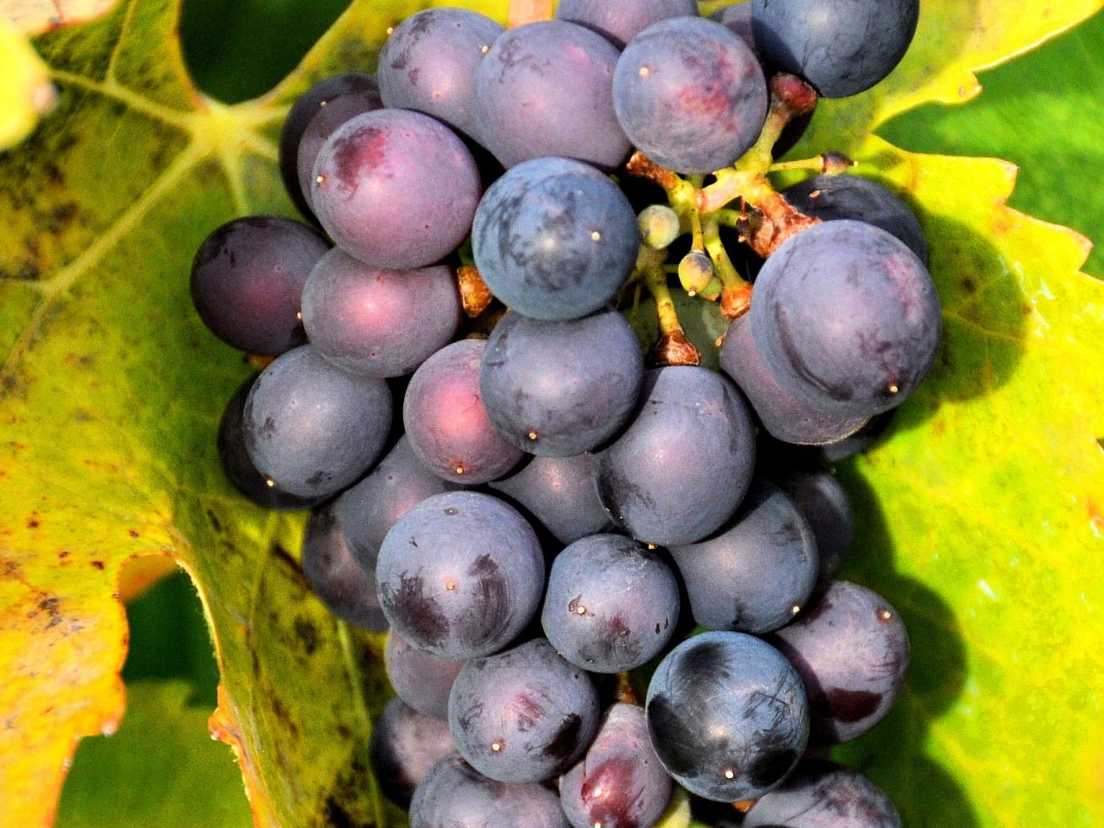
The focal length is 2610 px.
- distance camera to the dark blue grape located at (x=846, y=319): 24 centimeters
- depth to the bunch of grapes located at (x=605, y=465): 25 centimeters
